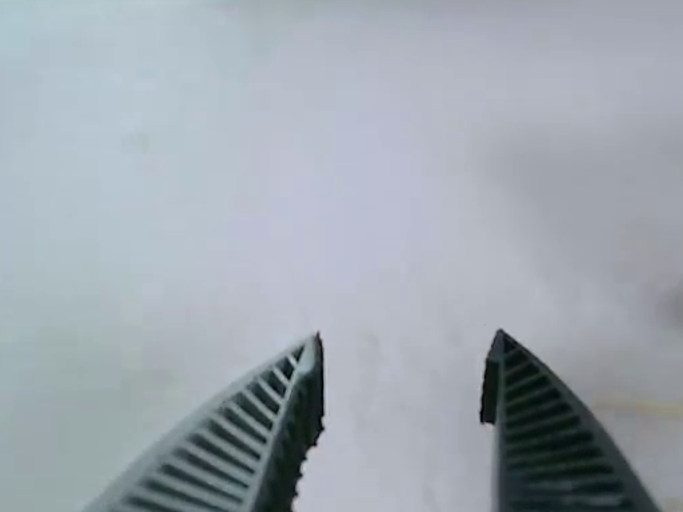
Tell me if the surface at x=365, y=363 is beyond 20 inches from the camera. no
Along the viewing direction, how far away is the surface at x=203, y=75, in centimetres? about 34.6 centimetres
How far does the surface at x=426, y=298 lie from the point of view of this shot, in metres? about 0.291 metres
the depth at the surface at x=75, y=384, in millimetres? about 294 millimetres
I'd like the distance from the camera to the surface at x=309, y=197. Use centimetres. about 31.5 centimetres
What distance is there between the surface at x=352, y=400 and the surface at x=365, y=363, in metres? about 0.017 metres
